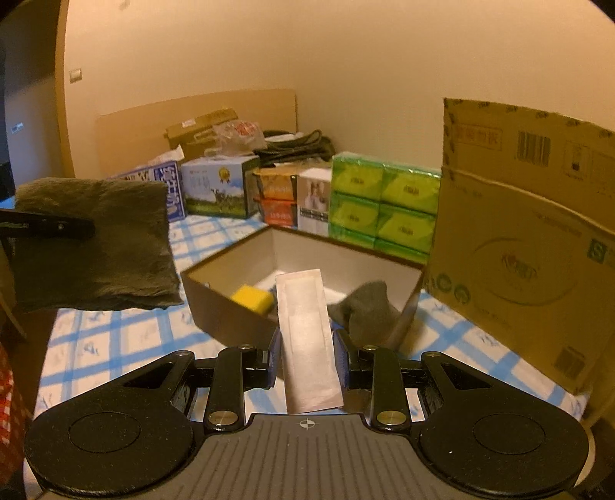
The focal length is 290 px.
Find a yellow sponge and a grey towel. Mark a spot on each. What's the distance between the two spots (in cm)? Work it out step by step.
Yellow sponge: pixel (259, 301), depth: about 49.6 cm
Grey towel: pixel (125, 268), depth: about 25.6 cm
Difference across the image: about 12.1 cm
Depth difference = 49.6 - 25.6 = 24.0 cm
Straight-line distance = sqrt(difference across the image^2 + depth difference^2) = sqrt(12.1^2 + 24.0^2) = 26.9 cm
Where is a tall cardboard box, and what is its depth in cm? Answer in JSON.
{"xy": [522, 257], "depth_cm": 35.7}
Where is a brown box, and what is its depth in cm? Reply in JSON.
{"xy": [253, 261], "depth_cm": 60.3}
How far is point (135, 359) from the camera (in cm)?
42.5
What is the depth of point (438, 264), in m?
0.54
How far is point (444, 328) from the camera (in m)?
0.48
